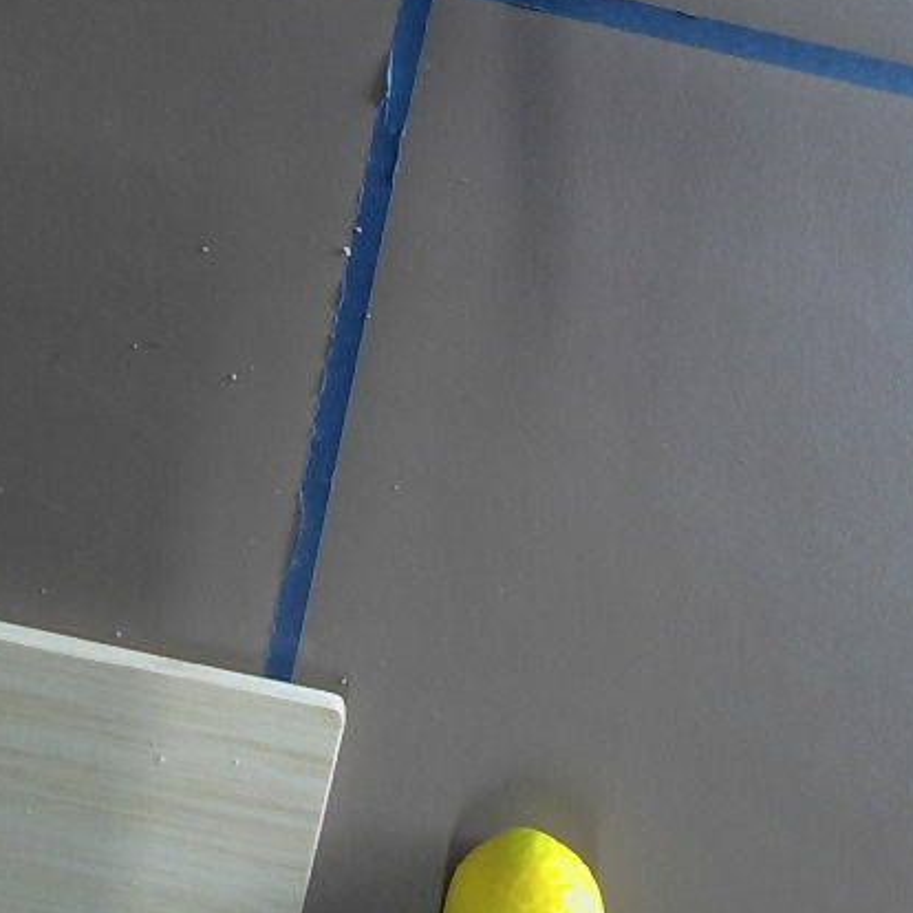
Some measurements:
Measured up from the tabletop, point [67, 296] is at 0 millimeters.
